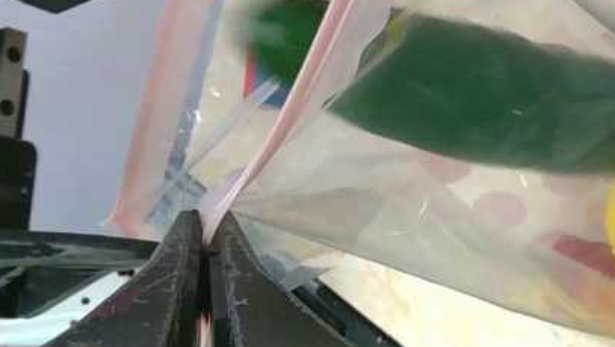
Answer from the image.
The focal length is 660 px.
Prompt: Give me the range from the camera to the spot at [86, 147].
A) 155 millimeters
B) 791 millimeters
C) 267 millimeters
D) 460 millimeters
Response: B

Prompt: What distance separates the spot at [105, 14] from the camera?
A) 744 millimeters
B) 1483 millimeters
C) 373 millimeters
D) 187 millimeters
Response: A

Prompt: Depth reading at the spot at [44, 273]?
A) 192 millimeters
B) 128 millimeters
Response: A

Prompt: Between the spot at [570, 331] and the spot at [44, 273], what's the distance?
A) 668 millimeters
B) 314 millimeters
C) 148 millimeters
D) 1417 millimeters
Response: B

Prompt: Going by depth from the camera, is the spot at [62, 219] the nearer one relative to the spot at [398, 323]?
A) Yes
B) No
Response: B

Prompt: In terms of distance to the camera, which is greater: the spot at [570, 331] or the spot at [148, 314]?
A) the spot at [570, 331]
B) the spot at [148, 314]
Response: A

